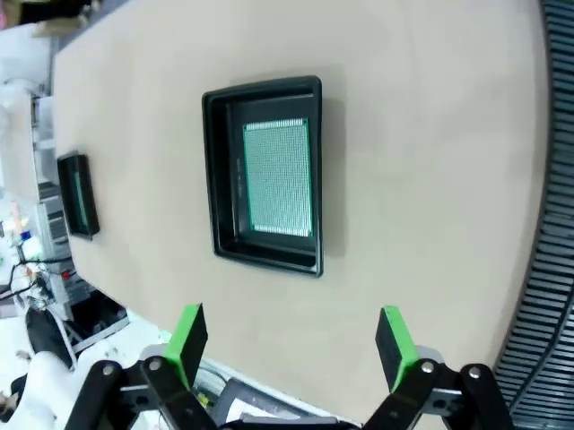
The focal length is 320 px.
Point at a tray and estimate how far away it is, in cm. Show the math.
Position in the image: (269, 250)
Edge pixels: (262, 82), (263, 266)
Size in pixels = sqrt((263 - 262)^2 + (266 - 82)^2) = 184 px
Real size: about 18.7 cm
Distance from the camera = focal length * real size / size in pixels = 320 * 18.7 / 184 = 32.5 cm
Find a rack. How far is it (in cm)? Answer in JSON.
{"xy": [543, 270], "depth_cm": 20.2}
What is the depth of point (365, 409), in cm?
35.6
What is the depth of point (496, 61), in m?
0.20
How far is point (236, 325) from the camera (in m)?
0.44
